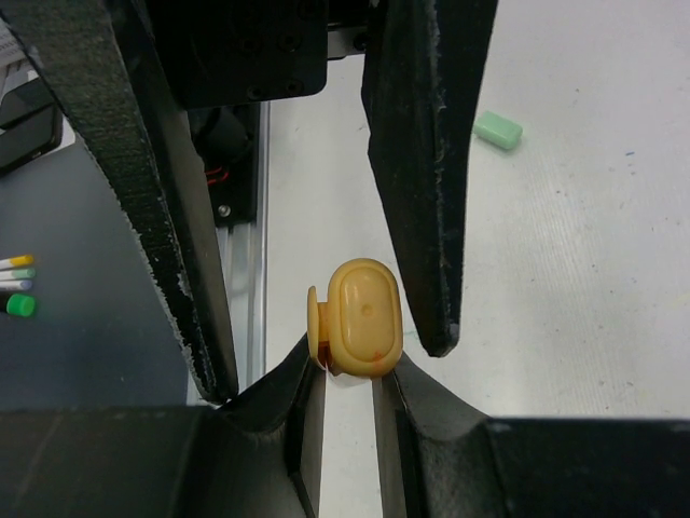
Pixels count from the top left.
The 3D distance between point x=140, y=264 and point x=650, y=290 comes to 20.6 inches.
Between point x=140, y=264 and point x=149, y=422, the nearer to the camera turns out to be point x=149, y=422.
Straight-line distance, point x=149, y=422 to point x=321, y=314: 2.2 inches.
